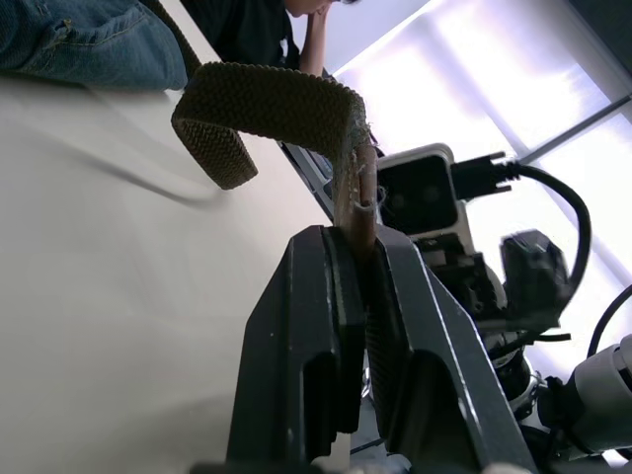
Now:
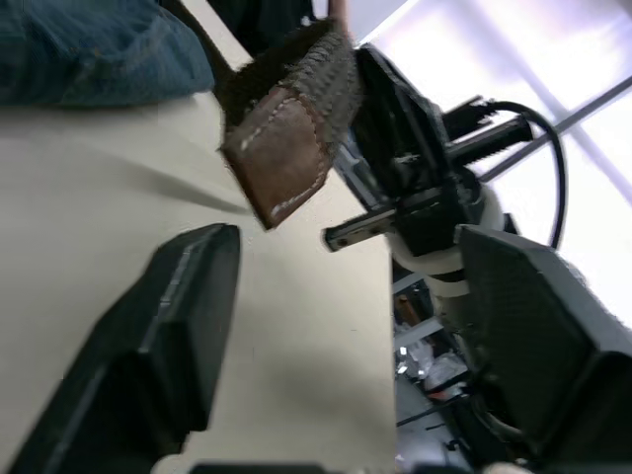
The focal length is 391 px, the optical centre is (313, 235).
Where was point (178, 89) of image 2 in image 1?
[150, 78]
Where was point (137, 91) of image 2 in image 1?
[108, 72]
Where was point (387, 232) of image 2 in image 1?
hidden
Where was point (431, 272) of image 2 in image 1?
hidden
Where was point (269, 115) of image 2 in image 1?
moved
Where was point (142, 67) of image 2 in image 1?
[115, 50]
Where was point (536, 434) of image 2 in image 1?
on the gripper
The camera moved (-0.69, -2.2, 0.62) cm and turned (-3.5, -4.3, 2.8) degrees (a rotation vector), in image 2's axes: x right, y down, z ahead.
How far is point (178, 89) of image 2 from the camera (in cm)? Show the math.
Same point in image 1: (150, 78)
Lens distortion: small
Without the rotation = (150, 78) rotated by (3.5, 4.3, -2.8) degrees = (172, 62)
Parallax in y = 62 − 89 = -27 px
Pixels from centre = 62 − 235 = -173 px
Depth = (focal length × move down − pixels from centre × move ahead) / parallax = (391 × (-2.2) − (-173) × 0.62) / (-27) = (-860.2 − (-107.26)) / (-27) = -752.94 / (-27) = 27.9 cm
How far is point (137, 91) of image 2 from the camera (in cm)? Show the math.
Same point in image 1: (108, 72)
Lens distortion: small
Without the rotation = (108, 72) rotated by (3.5, 4.3, -2.8) degrees = (131, 59)
Parallax in y = 59 − 91 = -32 px
Pixels from centre = 59 − 235 = -176 px
Depth = (focal length × move down − pixels from centre × move ahead) / parallax = (391 × (-2.2) − (-176) × 0.62) / (-32) = (-860.2 − (-109.12)) / (-32) = -751.08 / (-32) = 23.5 cm
